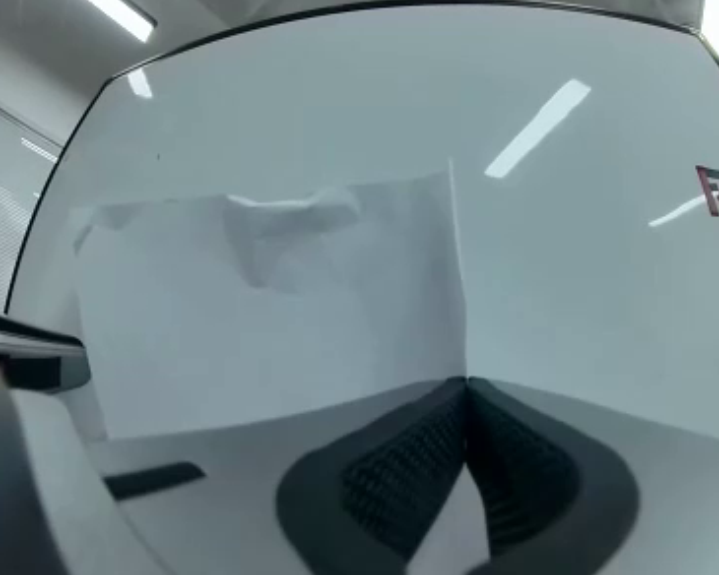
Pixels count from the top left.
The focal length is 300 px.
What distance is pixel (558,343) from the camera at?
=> The depth at pixel (558,343) is 6.8 inches.
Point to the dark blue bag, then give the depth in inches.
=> There isn't a dark blue bag in this view.
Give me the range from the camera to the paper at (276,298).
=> From the lens, the paper at (276,298) is about 9.4 inches away.
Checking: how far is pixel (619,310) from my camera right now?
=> From where the picture was taken, pixel (619,310) is about 6.3 inches away.
